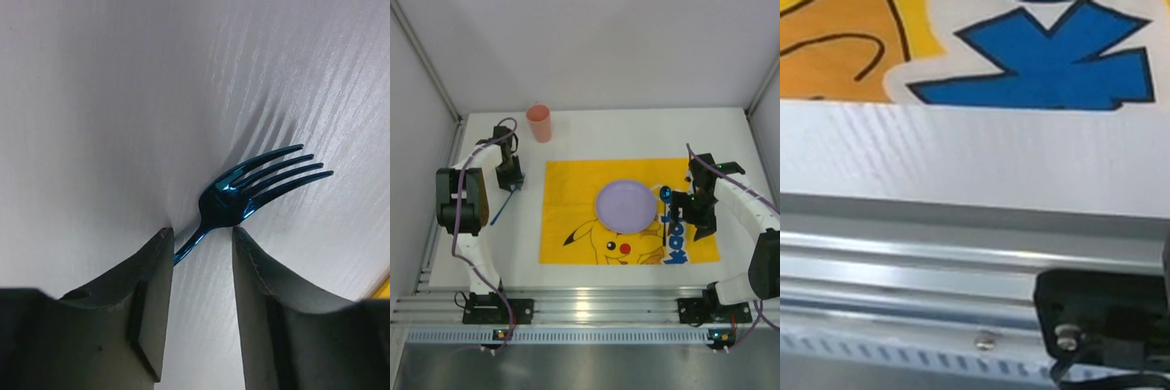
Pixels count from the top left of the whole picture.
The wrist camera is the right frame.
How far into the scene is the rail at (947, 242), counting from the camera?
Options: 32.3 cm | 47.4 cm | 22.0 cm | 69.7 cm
32.3 cm
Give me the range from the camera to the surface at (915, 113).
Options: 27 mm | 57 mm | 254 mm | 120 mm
254 mm
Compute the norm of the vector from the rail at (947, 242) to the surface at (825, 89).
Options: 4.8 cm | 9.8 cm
9.8 cm
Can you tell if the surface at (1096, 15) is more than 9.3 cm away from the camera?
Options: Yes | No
Yes
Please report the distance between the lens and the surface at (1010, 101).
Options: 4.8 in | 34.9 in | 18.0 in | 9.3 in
9.3 in
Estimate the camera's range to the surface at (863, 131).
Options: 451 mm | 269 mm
269 mm
